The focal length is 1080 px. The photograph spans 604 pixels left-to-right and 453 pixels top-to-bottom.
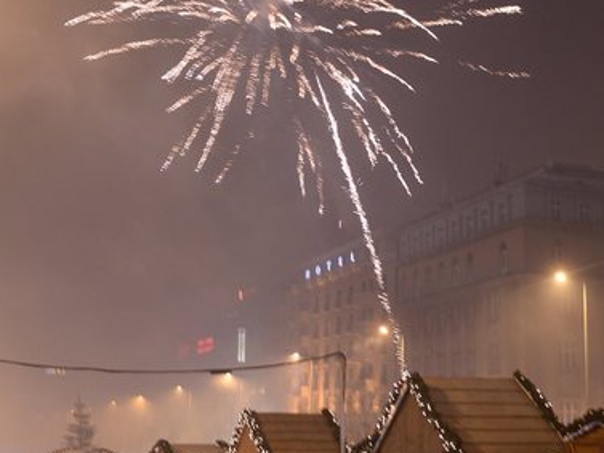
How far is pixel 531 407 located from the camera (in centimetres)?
2197

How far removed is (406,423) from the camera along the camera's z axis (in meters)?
22.5

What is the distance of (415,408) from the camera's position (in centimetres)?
2198

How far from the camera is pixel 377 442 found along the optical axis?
2382cm

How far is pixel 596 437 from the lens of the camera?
72.5ft

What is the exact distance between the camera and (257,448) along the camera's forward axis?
1189 inches

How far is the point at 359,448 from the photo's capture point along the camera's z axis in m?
29.7

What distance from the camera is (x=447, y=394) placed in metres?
21.7

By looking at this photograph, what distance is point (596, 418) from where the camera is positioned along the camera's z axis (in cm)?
2182
